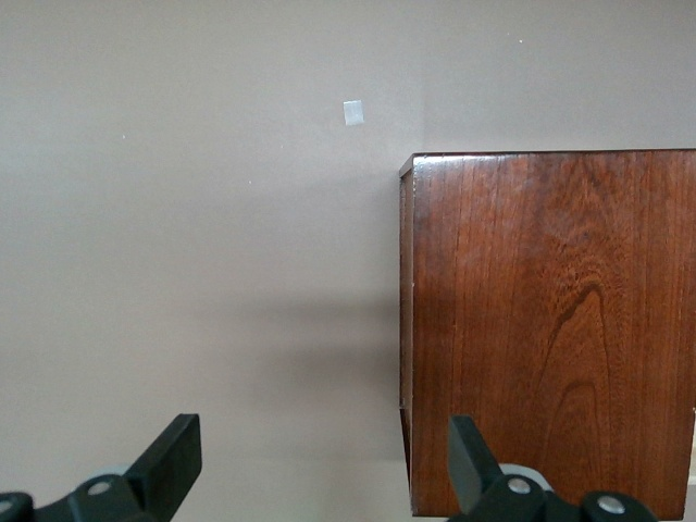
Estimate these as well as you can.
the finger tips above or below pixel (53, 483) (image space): above
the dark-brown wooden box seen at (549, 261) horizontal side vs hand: right
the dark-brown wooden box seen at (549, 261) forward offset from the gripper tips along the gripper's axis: 20.3 cm
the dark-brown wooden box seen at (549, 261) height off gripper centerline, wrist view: 4.8 cm up
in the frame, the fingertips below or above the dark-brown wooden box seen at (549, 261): below
